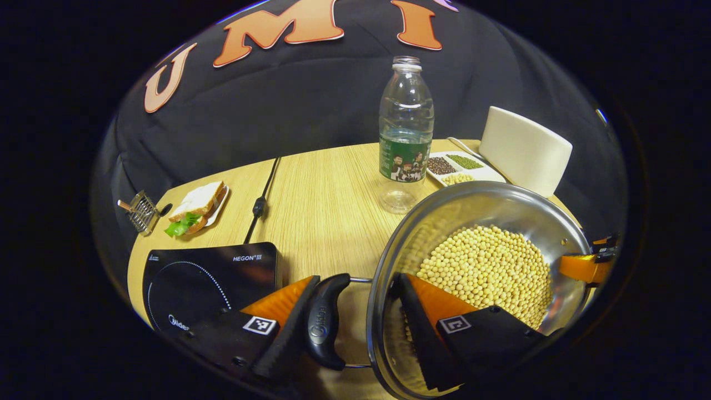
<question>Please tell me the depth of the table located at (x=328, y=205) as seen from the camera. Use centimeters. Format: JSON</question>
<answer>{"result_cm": 25}</answer>
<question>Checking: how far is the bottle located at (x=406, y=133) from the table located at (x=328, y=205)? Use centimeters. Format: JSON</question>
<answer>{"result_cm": 15}</answer>
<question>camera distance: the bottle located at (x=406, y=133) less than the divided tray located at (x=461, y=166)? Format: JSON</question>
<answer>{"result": true}</answer>
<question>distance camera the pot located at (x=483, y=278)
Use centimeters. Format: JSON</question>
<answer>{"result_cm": 13}</answer>
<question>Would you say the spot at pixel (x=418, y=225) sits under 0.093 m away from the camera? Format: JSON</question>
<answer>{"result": false}</answer>
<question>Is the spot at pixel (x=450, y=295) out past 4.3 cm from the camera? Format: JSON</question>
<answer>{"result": true}</answer>
